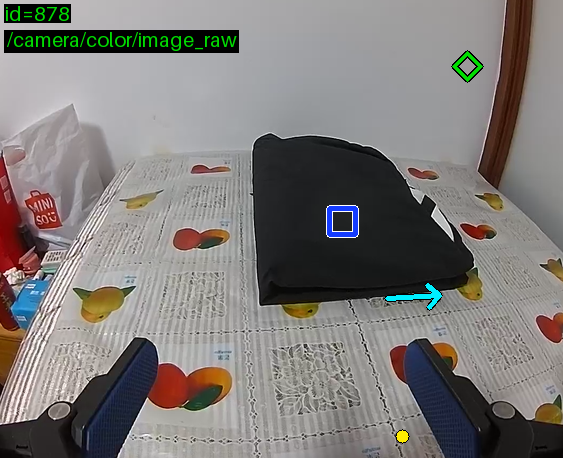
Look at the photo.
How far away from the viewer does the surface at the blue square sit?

425 millimetres

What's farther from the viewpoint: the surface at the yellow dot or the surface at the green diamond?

The surface at the green diamond

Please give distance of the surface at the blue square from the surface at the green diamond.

572 millimetres

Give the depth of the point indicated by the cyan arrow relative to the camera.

385 millimetres

